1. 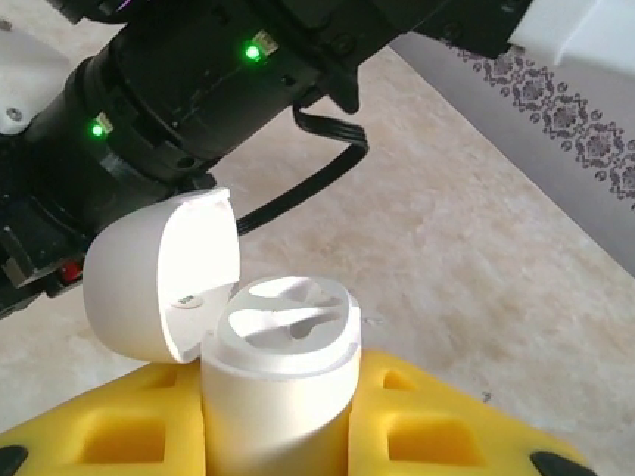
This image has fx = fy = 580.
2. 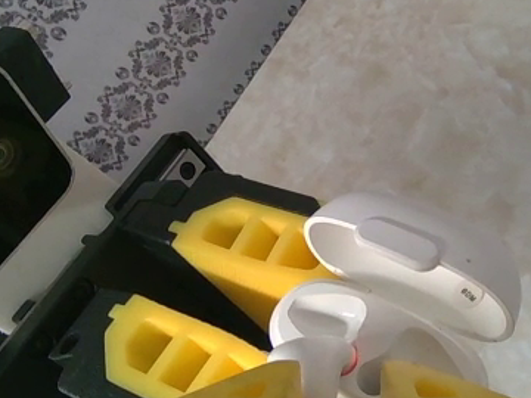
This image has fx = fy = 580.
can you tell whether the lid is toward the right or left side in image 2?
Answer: Right.
